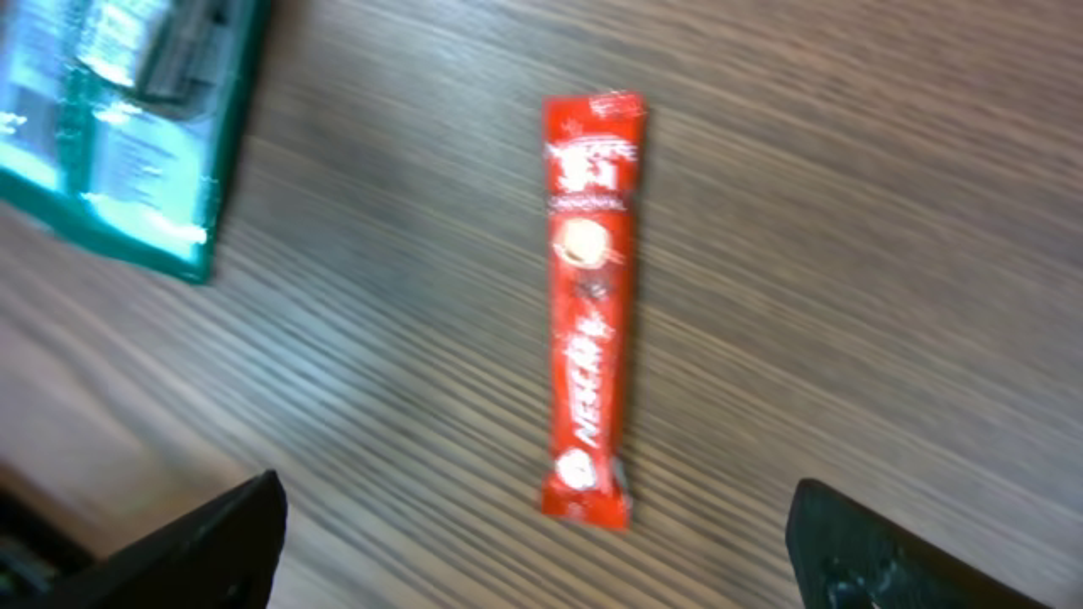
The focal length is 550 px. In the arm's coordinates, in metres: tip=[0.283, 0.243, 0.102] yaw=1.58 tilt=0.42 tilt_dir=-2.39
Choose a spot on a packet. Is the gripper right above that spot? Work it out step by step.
Packet: at (593, 124)
Going straight down, the gripper lands at: (622, 368)
Error right in the picture ≈ -0.011 m
Error up in the picture ≈ 0.083 m
Picture right, in the arm's axes = (cos(yaw), sin(yaw)) = (cos(1.58), sin(1.58)) = (-0.009, 1.000)
Picture up, in the arm's axes = (-sin(yaw), cos(yaw)) = (-1.000, -0.009)
Move = error right × picture right + error up × picture up = -0.011 × (-0.009, 1.000) + 0.083 × (-1.000, -0.009) = (-0.083, -0.012) m
New position = tip + move = (0.283, 0.243) + (-0.083, -0.012) = (0.200, 0.231) m
Length of the move = √((-0.083)² + (-0.012)²) = 0.084 m
Lined up (within 0.02 m)? 0.084 ≥ 0.02, so no
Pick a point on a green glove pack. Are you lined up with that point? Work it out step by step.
Green glove pack: at (126, 70)
Going straight down, the gripper lands at: (622, 368)
Error right in the picture ≈ -0.190 m
Error up in the picture ≈ 0.109 m
Picture right, in the arm's axes = (cos(yaw), sin(yaw)) = (cos(1.58), sin(1.58)) = (-0.009, 1.000)
Picture up, in the arm's axes = (-sin(yaw), cos(yaw)) = (-1.000, -0.009)
Move = error right × picture right + error up × picture up = -0.190 × (-0.009, 1.000) + 0.109 × (-1.000, -0.009) = (-0.107, -0.191) m
New position = tip + move = (0.283, 0.243) + (-0.107, -0.191) = (0.176, 0.052) m
Length of the move = √((-0.107)² + (-0.191)²) = 0.219 m
Lined up (within 0.02 m)? 0.219 ≥ 0.02, so no
